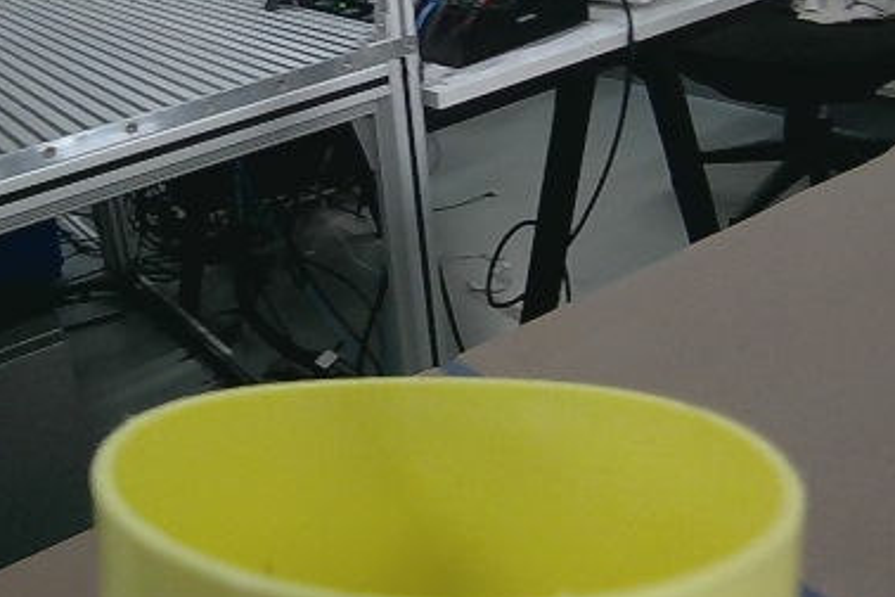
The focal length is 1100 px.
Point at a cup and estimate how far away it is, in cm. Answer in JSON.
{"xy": [358, 541], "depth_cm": 14.3}
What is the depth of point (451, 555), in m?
0.142
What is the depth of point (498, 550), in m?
0.139
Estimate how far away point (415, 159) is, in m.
1.067
